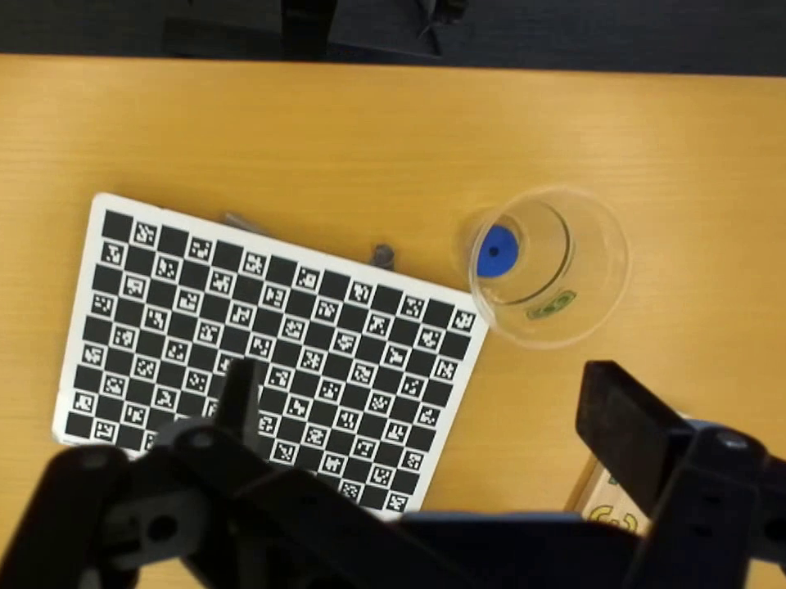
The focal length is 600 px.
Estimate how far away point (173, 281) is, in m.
0.440
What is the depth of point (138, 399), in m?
0.464
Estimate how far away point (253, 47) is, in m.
1.320
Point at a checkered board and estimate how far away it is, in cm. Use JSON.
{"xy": [201, 293], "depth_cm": 44.2}
